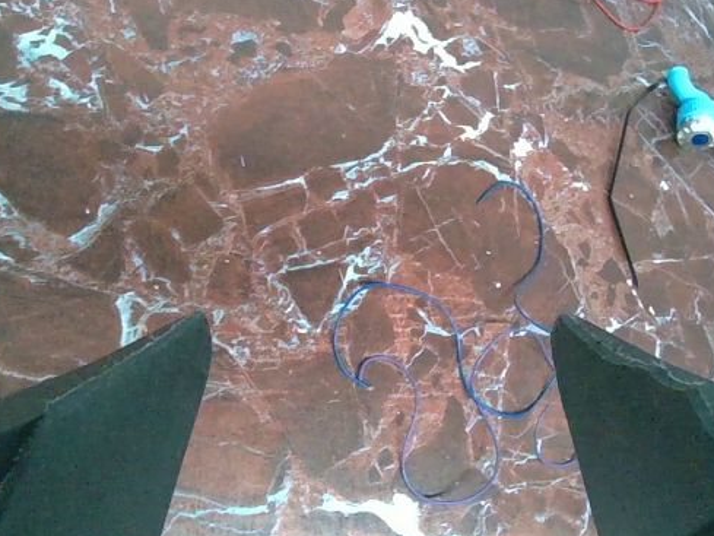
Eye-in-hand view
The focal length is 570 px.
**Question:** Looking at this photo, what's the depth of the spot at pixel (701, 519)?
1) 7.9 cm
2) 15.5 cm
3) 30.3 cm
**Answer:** 1) 7.9 cm

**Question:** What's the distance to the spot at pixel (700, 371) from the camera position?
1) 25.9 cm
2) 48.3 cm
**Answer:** 2) 48.3 cm

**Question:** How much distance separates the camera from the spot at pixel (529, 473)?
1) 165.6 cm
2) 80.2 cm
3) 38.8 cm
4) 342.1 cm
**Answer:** 3) 38.8 cm

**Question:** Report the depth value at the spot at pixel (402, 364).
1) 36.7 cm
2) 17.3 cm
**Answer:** 1) 36.7 cm

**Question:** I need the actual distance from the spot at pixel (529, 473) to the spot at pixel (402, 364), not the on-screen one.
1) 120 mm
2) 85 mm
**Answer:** 1) 120 mm

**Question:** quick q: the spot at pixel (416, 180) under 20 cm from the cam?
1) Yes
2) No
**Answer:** 2) No

